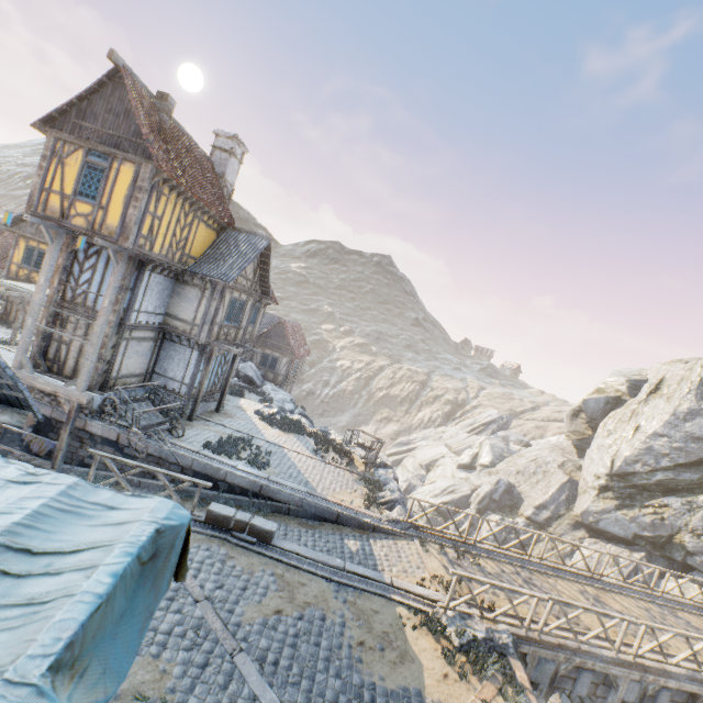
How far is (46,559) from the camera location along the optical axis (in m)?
3.96

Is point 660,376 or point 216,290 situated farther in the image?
point 660,376

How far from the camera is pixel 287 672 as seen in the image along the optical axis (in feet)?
22.1

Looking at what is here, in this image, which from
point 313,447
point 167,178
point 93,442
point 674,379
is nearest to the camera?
point 167,178

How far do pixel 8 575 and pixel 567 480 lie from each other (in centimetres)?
3577

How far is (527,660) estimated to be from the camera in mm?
9992

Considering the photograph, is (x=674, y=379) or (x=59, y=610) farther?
(x=674, y=379)

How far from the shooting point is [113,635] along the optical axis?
3879 millimetres

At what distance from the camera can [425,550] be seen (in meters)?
12.4

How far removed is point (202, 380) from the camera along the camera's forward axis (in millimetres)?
17234

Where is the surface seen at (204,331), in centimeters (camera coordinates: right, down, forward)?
(-695, -96, 1666)

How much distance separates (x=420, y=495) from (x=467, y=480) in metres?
5.44

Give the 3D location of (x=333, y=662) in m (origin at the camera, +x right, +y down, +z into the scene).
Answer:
(-0.37, 6.44, 7.27)

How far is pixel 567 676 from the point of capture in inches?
404

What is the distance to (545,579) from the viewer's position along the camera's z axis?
13438mm

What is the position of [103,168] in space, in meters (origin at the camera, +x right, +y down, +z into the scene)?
(-8.79, -6.49, 12.47)

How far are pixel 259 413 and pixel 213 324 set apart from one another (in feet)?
23.9

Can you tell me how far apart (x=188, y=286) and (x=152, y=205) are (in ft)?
14.6

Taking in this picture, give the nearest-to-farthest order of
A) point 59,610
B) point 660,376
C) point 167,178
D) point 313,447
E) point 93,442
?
point 59,610
point 167,178
point 93,442
point 313,447
point 660,376

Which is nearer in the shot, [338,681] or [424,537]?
[338,681]

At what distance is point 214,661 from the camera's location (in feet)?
21.3

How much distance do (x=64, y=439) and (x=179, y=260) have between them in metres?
8.50

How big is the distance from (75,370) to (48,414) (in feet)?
6.27
